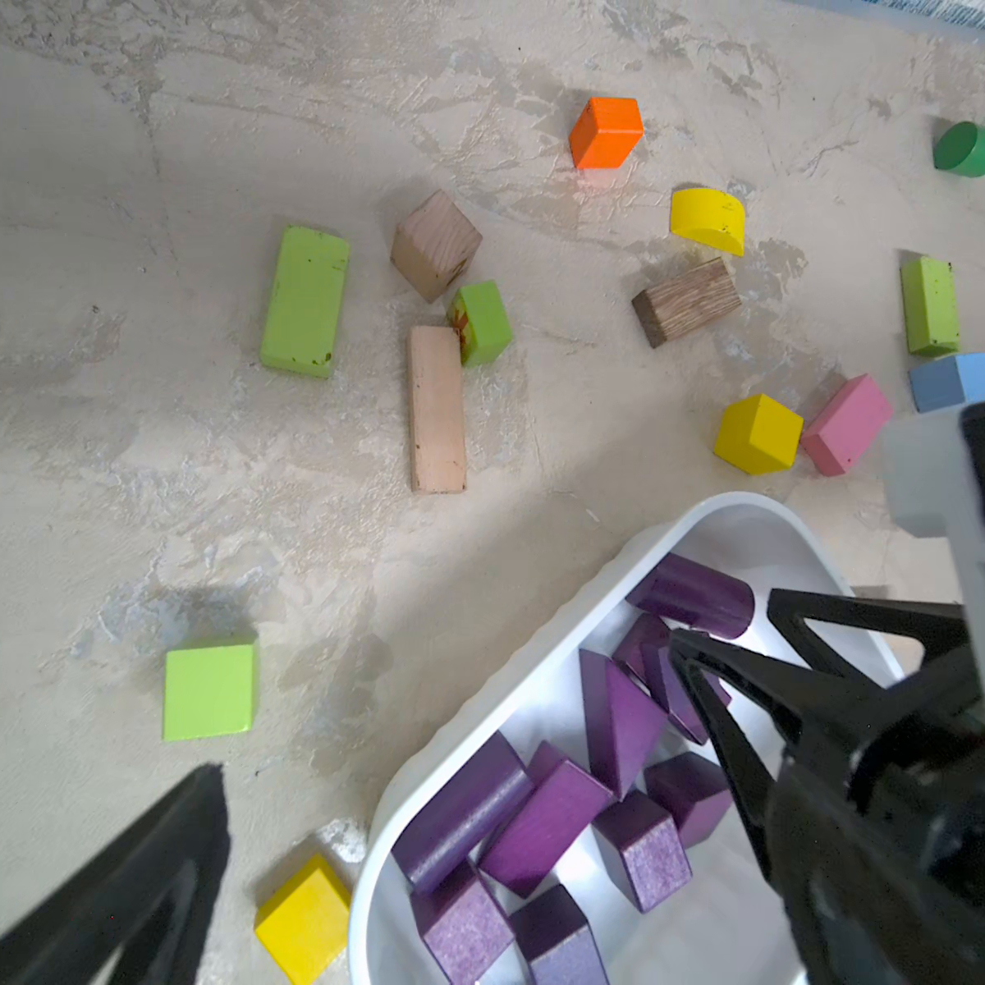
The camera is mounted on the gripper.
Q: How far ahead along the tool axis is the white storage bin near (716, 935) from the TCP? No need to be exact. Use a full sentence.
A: The remaining forward travel before the fingers are even with the white storage bin is 69 mm.
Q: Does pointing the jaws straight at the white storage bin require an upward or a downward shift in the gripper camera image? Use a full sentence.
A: Judging by the wrist camera, the tool tip reaches alignment with the white storage bin by moving down.
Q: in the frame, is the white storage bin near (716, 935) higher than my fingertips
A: No.
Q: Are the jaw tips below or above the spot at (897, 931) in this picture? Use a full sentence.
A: In the picture, the jaw tips are above the spot at (897, 931).
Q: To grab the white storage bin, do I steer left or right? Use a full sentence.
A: To bring the tool in line with the white storage bin, nudge it right.
